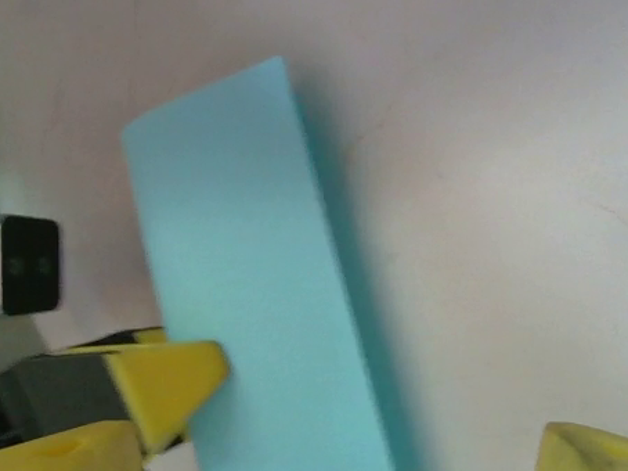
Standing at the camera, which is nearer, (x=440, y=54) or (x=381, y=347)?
(x=440, y=54)

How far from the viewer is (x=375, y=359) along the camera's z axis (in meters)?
0.20

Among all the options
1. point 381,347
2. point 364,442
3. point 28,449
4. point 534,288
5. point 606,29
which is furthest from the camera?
point 381,347

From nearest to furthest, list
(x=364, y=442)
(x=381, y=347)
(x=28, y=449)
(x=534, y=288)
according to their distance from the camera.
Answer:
(x=28, y=449), (x=534, y=288), (x=364, y=442), (x=381, y=347)

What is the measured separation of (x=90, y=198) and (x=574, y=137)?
327 mm

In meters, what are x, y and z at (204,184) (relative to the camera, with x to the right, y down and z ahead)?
(-0.040, -0.018, 0.201)

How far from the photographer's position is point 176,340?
0.693 feet

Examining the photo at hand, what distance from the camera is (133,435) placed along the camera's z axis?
0.302 feet

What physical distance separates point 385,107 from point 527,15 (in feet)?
0.17

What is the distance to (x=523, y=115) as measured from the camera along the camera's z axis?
5.82 inches

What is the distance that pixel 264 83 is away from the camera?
18.8 cm

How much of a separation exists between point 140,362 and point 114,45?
208 millimetres

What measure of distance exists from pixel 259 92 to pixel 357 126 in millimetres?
36

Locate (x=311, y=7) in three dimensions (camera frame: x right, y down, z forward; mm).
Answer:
(-1, -82, 198)

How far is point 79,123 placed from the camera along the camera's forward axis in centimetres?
37.0

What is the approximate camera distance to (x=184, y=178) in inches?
8.09

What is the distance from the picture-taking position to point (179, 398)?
18.3cm

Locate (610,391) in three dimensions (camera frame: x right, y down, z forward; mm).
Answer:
(80, 42, 142)

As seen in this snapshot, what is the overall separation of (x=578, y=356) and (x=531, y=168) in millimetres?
54

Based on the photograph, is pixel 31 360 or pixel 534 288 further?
pixel 31 360

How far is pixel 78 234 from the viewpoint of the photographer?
0.41 meters

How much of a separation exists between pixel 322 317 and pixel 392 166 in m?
0.06

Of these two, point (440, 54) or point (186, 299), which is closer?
point (440, 54)
